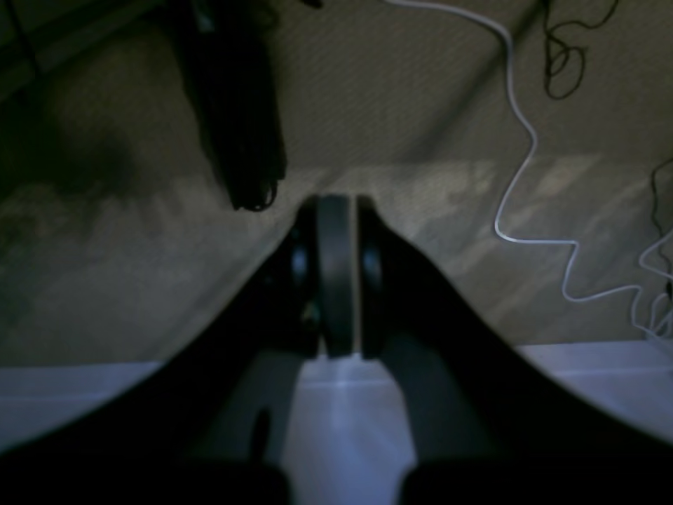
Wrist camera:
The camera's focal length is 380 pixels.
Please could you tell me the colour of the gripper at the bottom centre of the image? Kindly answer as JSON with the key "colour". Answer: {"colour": "black"}
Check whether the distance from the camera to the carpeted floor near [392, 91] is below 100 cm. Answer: Yes.
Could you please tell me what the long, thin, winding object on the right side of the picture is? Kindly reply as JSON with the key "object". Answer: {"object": "cable"}
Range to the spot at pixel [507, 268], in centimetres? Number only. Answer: 91.2
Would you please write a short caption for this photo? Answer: Gripper above a dimly lit floor
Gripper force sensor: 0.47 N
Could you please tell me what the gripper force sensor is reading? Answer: The gripper force sensor is reading 0.47 N.
